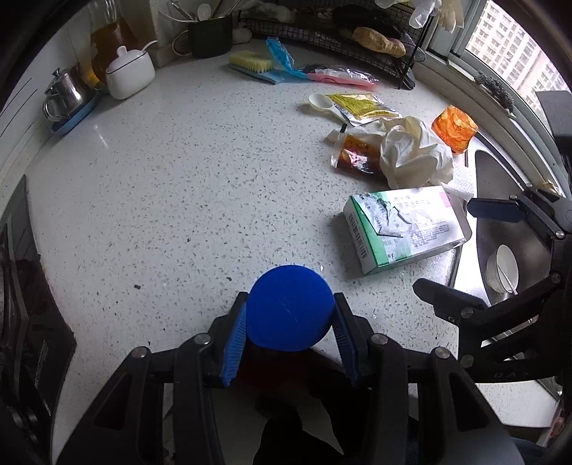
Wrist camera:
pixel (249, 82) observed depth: 9.7in
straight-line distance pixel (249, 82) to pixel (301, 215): 8.8in
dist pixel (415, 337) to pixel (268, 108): 10.9in
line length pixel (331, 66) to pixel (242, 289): 12.7in
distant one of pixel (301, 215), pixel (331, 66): pixel (331, 66)
